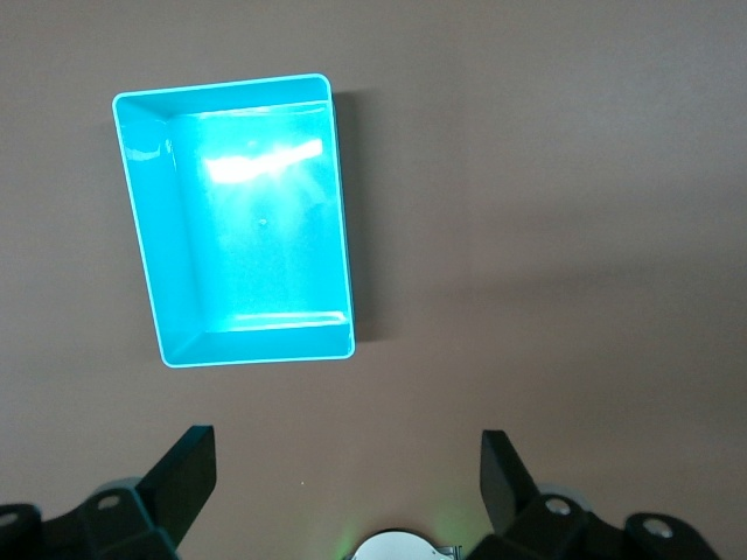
### Calculate the tool-frame translation, excluding approach, that aligns the gripper with the teal bin at pixel column 221, row 86. [cm]
left by 15.8 centimetres; up by 24.6 centimetres

### Along the approach direction, how far must the gripper still advance to reach the teal bin at pixel column 221, row 86 in cm?
34.2 centimetres

